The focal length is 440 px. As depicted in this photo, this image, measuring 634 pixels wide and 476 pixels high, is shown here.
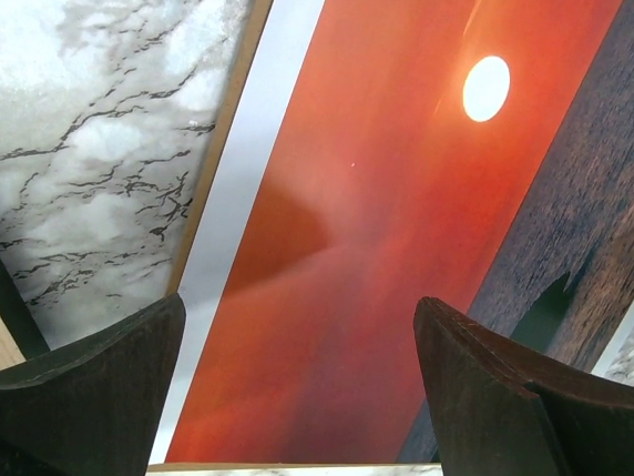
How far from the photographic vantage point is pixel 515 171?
0.21m

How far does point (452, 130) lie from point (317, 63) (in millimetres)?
67

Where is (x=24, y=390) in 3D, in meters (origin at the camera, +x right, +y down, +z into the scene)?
(-0.048, 0.025, 0.070)

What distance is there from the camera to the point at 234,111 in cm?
15.2

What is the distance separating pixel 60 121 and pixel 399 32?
0.12 metres

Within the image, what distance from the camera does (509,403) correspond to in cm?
7.6

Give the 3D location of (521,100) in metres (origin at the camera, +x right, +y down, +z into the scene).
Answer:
(0.091, -0.061, 0.194)

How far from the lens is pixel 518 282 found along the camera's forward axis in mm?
234

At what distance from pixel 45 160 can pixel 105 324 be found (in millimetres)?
62

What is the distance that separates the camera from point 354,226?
185mm

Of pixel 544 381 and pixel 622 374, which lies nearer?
pixel 544 381

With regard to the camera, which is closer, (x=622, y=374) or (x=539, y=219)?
(x=539, y=219)

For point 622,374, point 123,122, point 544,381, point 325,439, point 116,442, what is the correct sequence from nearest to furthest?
1. point 544,381
2. point 116,442
3. point 123,122
4. point 325,439
5. point 622,374

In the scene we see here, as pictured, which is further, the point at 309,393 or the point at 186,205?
the point at 309,393

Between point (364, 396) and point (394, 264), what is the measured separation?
0.07 m

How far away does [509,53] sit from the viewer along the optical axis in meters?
0.18

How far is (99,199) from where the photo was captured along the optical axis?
147 millimetres

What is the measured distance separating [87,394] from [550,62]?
0.700 feet

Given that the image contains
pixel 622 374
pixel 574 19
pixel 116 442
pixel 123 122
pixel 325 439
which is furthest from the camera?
pixel 622 374

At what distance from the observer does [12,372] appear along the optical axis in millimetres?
83

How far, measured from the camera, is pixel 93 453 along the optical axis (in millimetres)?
87

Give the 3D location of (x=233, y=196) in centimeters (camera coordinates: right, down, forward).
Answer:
(-3.1, -1.5, 16.1)

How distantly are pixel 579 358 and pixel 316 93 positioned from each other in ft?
0.82
